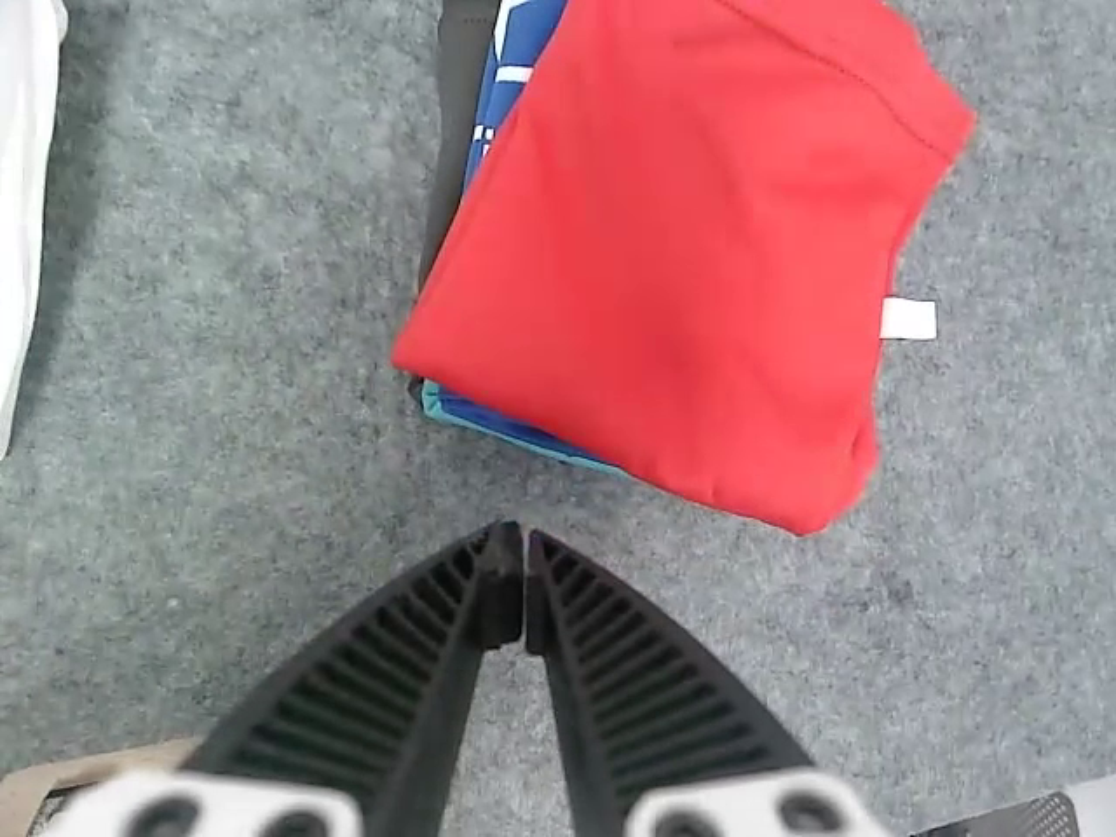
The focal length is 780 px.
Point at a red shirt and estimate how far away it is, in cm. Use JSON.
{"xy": [698, 264], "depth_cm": 24.3}
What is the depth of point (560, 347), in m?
0.23
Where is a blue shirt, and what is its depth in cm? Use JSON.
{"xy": [510, 96], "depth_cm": 25.5}
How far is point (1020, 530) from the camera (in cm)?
37.0
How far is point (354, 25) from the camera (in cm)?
28.0
